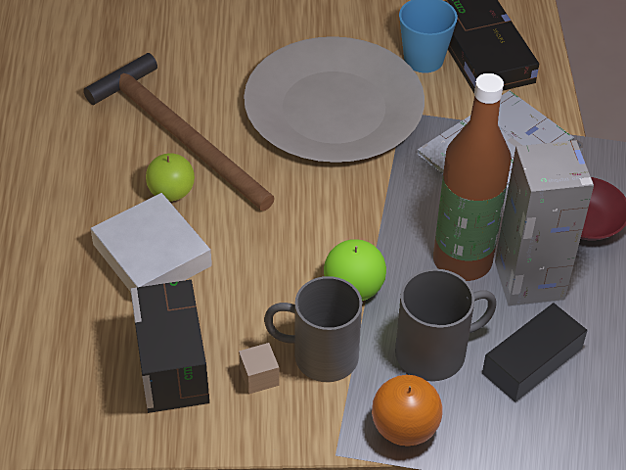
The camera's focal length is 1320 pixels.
<question>Can you tell me which is farther away, the hammer located at (176, 125) or the block located at (534, 352)?</question>
<answer>The hammer.</answer>
<question>How much distance separates the camera from the spot at (402, 410)?</question>
<answer>About 1.4 m.</answer>
<question>Which of these two is further from the camera: the spot at (494, 336), the plate located at (334, 99)?</question>
<answer>The plate located at (334, 99).</answer>
<question>Estimate the distance from the camera to the cup located at (426, 32).</question>
<answer>About 1.9 m.</answer>
<question>So how far is the hammer located at (176, 125) from the cup located at (426, 32)?</question>
<answer>About 0.4 m.</answer>
<question>Order the spot at (603, 272) and the spot at (396, 29) by distance to the camera: which is closest?</question>
<answer>The spot at (603, 272).</answer>
